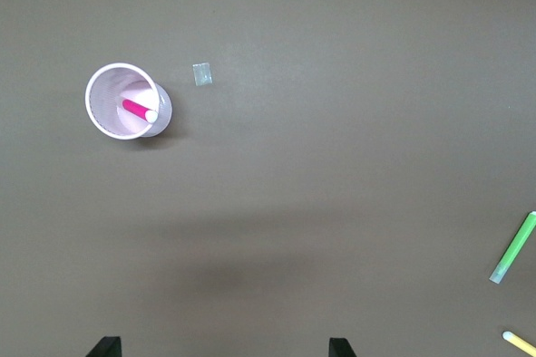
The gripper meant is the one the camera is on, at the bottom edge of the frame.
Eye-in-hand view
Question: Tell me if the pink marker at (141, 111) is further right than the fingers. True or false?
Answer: false

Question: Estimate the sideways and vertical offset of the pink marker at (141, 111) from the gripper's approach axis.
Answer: left: 13.4 cm, up: 17.1 cm

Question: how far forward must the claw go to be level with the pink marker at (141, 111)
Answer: 32.3 cm

